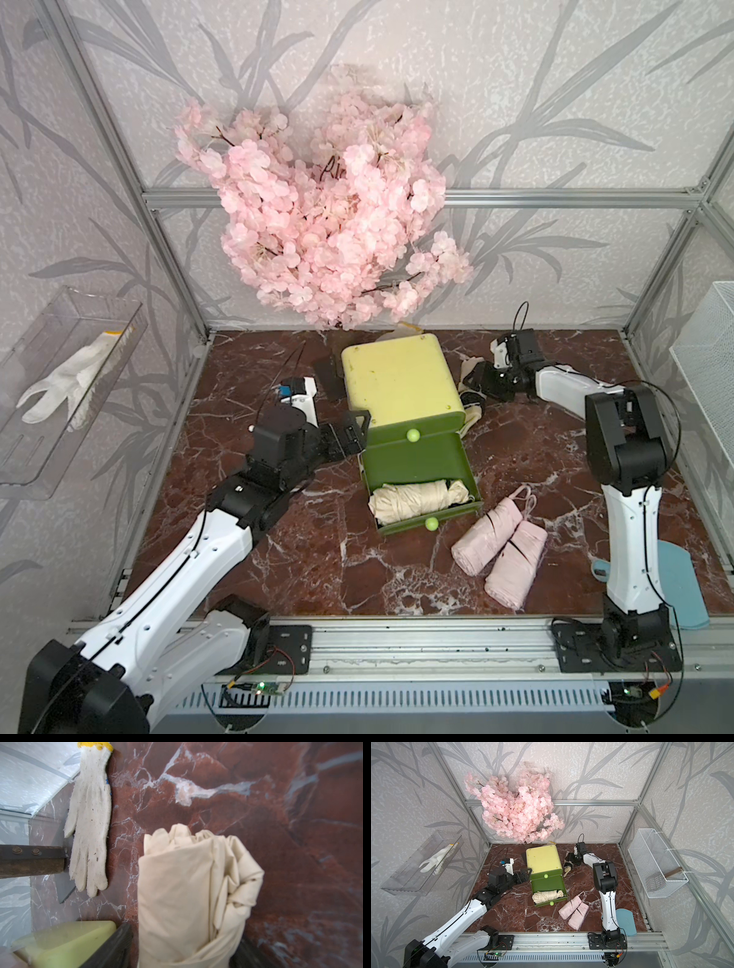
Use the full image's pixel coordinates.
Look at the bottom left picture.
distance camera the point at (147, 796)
roughly 141 millimetres

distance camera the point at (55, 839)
roughly 303 millimetres

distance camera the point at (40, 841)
roughly 391 millimetres

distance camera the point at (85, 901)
roughly 225 millimetres

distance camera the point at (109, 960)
roughly 67 millimetres

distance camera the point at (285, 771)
roughly 78 millimetres

